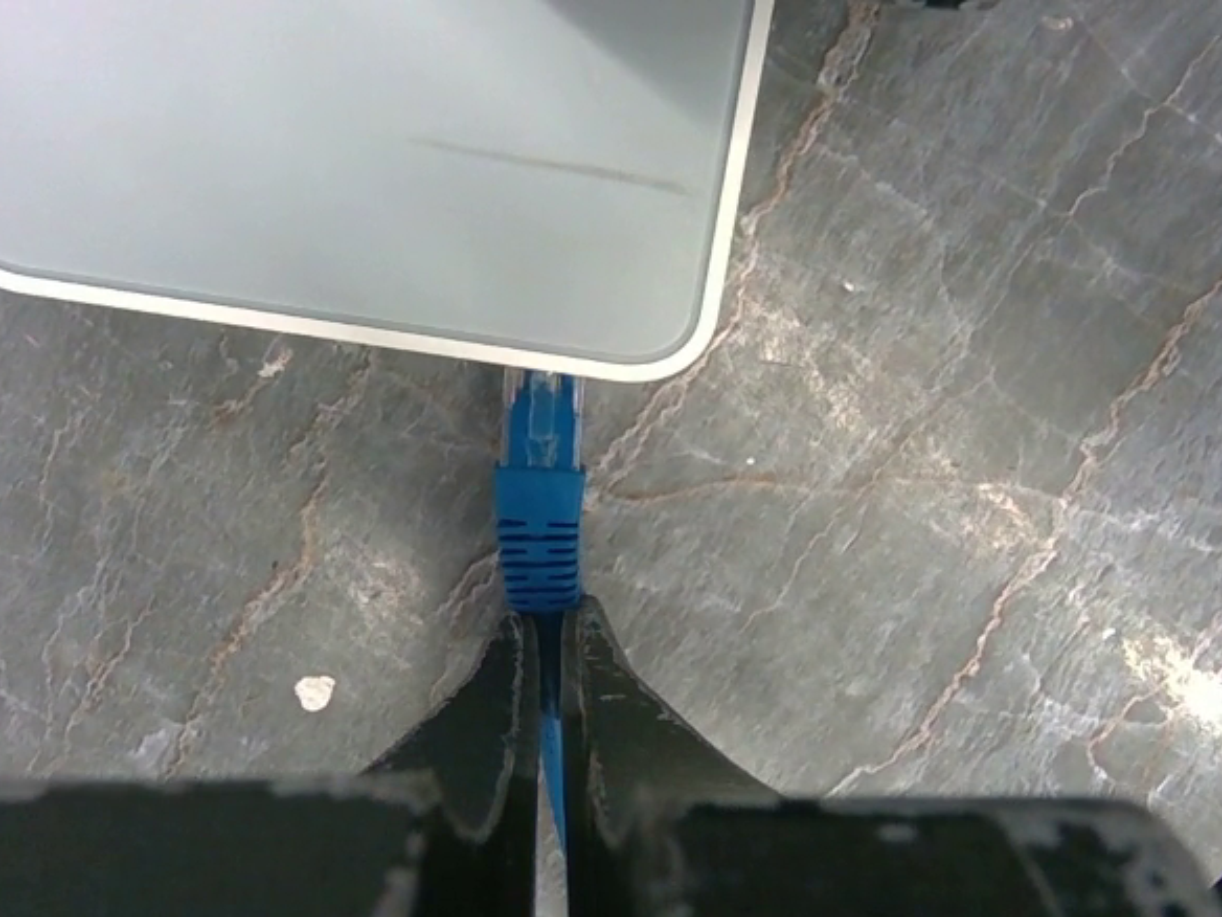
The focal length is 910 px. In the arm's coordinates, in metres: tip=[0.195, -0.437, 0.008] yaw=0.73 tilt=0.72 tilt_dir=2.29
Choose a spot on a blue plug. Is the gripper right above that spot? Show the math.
Blue plug: pixel (540, 493)
Going straight down, the gripper lands at: (556, 612)
Offset right in the image ≈ -0.003 m
Offset up in the image ≈ 0.023 m
Image right, in the arm's axes = (cos(yaw), sin(yaw)) = (cos(0.73), sin(0.73)) = (0.745, 0.667)
Image up, in the arm's axes = (-sin(yaw), cos(yaw)) = (-0.667, 0.745)
Move = offset right · image right + offset up · image up = -0.003 · (0.745, 0.667) + 0.023 · (-0.667, 0.745) = (-0.018, 0.015) m
Goal = tip + move = (0.195, -0.437) + (-0.018, 0.015) = (0.177, -0.422) m
Length of the move = √((-0.018)² + 0.015²) = 0.023 m
Lined up (within 0.02 m)? 0.023 ≥ 0.02, so no
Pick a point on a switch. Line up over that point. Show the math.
Switch: pixel (337, 179)
Going straight down, the gripper lands at: (556, 612)
Offset right in the image ≈ -0.028 m
Offset up in the image ≈ 0.066 m
Image right, in the arm's axes = (cos(yaw), sin(yaw)) = (cos(0.73), sin(0.73)) = (0.745, 0.667)
Image up, in the arm's axes = (-sin(yaw), cos(yaw)) = (-0.667, 0.745)
Move = offset right · image right + offset up · image up = -0.028 · (0.745, 0.667) + 0.066 · (-0.667, 0.745) = (-0.065, 0.030) m
Goal = tip + move = (0.195, -0.437) + (-0.065, 0.030) = (0.130, -0.407) m
Length of the move = √((-0.065)² + 0.030²) = 0.072 m
Lined up already (within 0.02 m)? 0.072 ≥ 0.02, so no
